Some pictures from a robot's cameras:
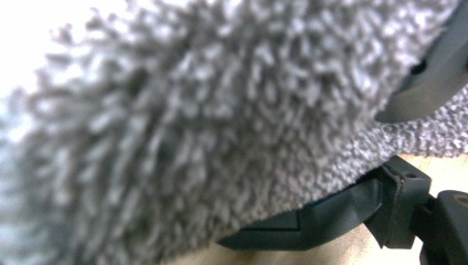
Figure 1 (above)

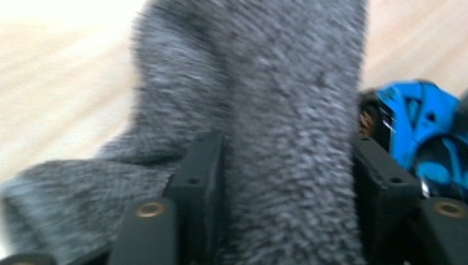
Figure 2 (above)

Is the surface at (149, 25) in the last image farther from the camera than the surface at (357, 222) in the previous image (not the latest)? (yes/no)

yes

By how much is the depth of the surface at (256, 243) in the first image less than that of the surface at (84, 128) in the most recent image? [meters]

0.060 m

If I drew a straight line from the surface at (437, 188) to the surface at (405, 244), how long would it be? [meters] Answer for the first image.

0.055 m

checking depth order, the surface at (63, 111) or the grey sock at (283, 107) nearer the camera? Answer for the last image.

the grey sock at (283, 107)

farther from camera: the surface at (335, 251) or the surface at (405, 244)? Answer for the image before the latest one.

the surface at (335, 251)

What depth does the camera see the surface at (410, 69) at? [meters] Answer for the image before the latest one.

0.038 m

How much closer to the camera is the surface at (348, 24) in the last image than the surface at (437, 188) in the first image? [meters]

0.022 m

